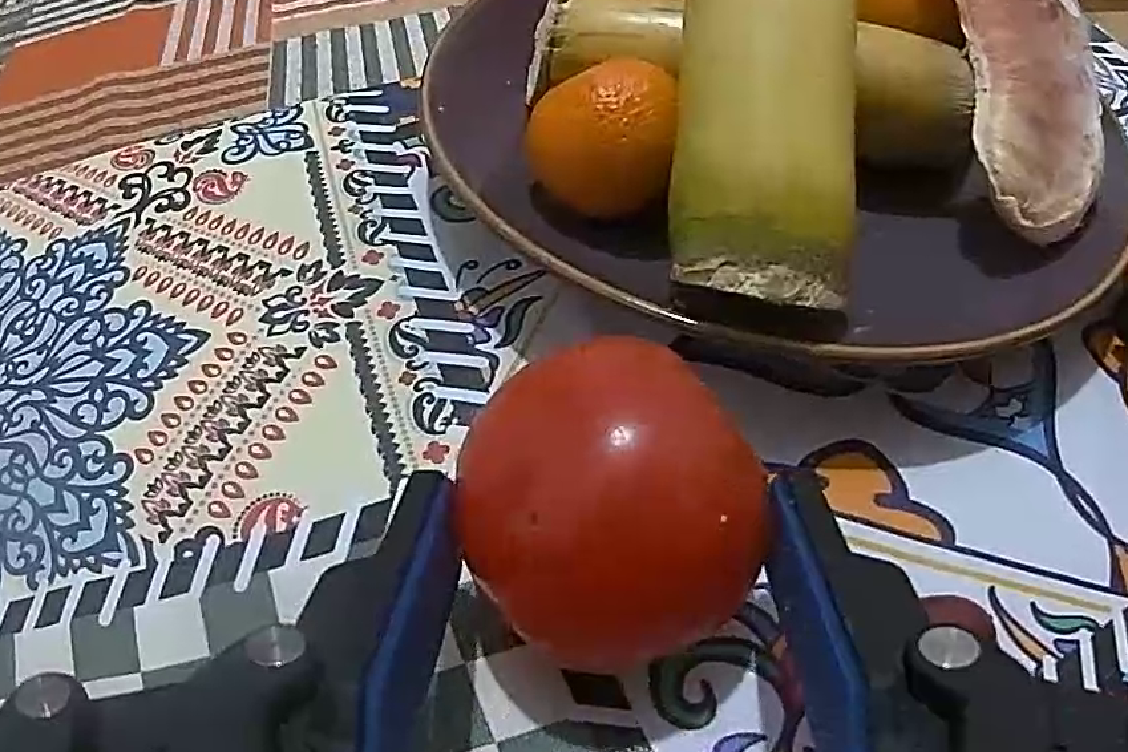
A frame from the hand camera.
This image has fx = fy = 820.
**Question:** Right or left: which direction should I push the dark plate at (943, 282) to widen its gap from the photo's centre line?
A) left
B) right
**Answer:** B

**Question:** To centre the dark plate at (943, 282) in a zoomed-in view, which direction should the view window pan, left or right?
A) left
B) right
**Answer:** B

